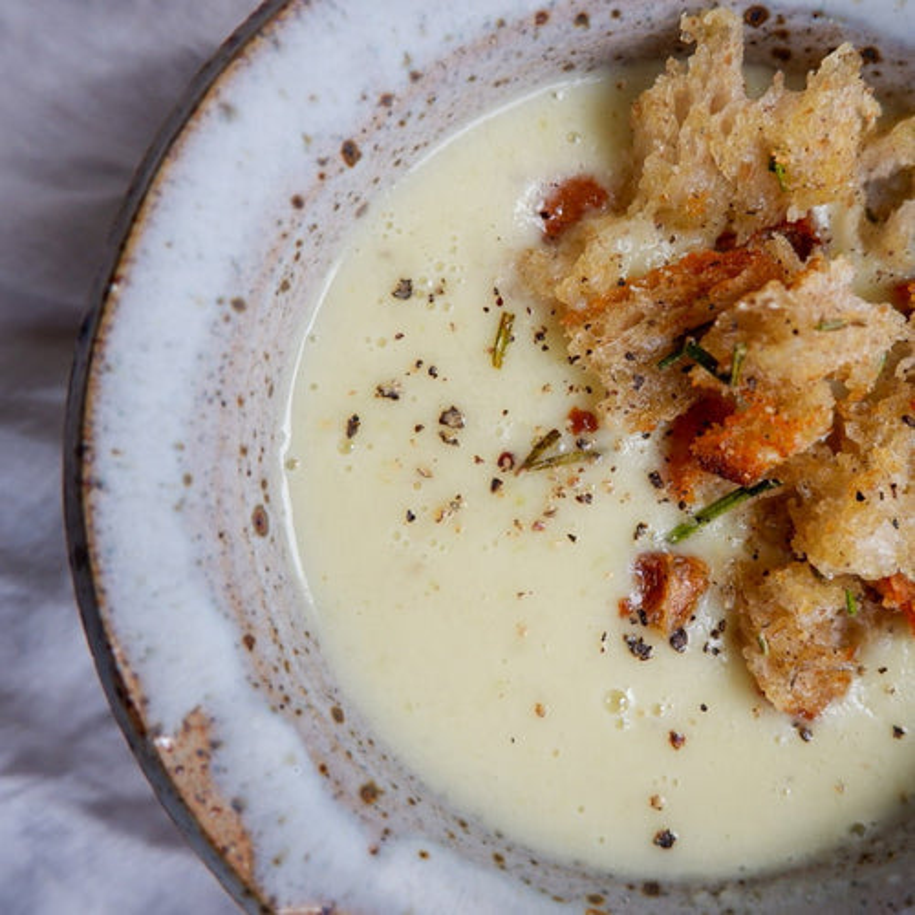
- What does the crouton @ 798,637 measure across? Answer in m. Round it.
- 0.02 metres
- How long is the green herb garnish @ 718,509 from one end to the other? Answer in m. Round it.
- 0.02 metres
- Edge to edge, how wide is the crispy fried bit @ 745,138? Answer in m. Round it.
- 0.03 metres
